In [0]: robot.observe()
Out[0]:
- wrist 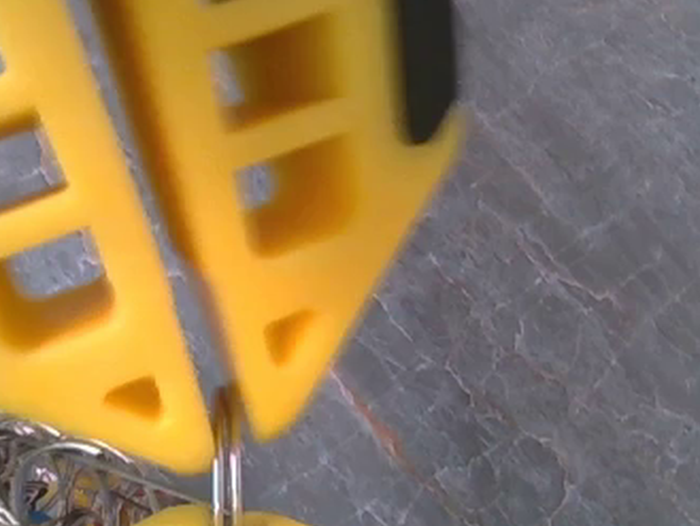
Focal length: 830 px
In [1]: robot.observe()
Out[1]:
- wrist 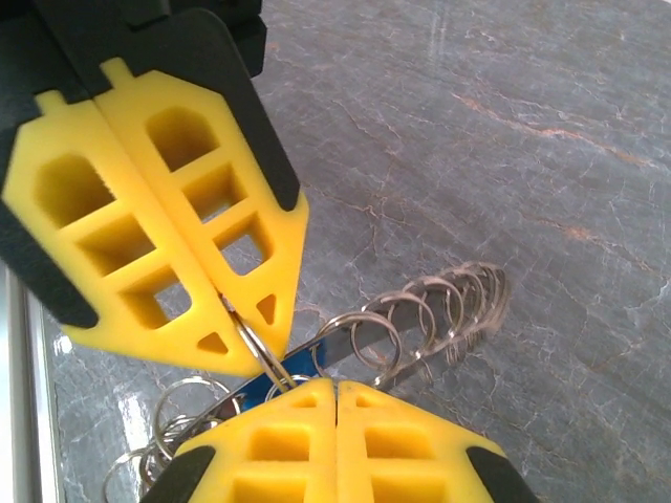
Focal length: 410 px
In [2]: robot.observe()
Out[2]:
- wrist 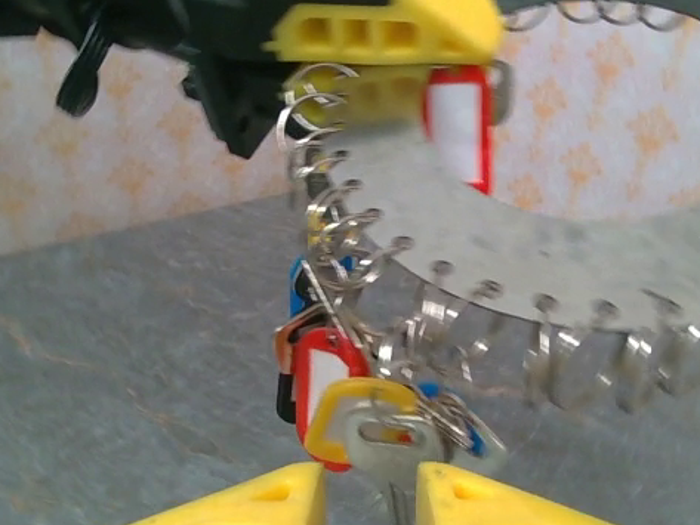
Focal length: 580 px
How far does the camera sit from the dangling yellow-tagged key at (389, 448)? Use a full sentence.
Along the camera's viewing axis, the dangling yellow-tagged key at (389, 448) is 5.2 inches out.
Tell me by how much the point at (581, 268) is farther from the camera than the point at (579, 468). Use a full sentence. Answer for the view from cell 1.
The depth gap between the point at (579, 468) and the farther point at (581, 268) is 2.7 inches.
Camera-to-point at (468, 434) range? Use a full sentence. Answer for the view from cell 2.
The estimated depth of the point at (468, 434) from the camera is 5.3 inches.
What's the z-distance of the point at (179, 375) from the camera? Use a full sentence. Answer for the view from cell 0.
The point at (179, 375) lies at roughly 3.0 inches from the camera.
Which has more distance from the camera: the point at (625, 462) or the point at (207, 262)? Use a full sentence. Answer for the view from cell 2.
From the camera's viewpoint, the farther of the point at (207, 262) and the point at (625, 462) is the point at (207, 262).
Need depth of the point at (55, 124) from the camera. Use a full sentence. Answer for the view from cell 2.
From the look of it, the point at (55, 124) is 26.9 inches from the camera.
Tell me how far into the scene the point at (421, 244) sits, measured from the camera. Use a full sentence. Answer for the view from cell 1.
The point at (421, 244) has a depth from the camera of 11.7 inches.
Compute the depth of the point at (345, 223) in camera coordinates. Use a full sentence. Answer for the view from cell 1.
Along the camera's viewing axis, the point at (345, 223) is 12.3 inches out.
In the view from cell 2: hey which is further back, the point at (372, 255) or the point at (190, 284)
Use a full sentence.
For the point at (372, 255) versus the point at (190, 284), the deeper object is the point at (190, 284).
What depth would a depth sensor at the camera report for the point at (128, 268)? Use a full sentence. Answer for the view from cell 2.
The z-distance from the camera to the point at (128, 268) is 24.4 inches.
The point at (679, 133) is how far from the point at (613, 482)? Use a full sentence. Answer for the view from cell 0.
Measured point to point, the point at (613, 482) and the point at (679, 133) are 5.7 inches apart.
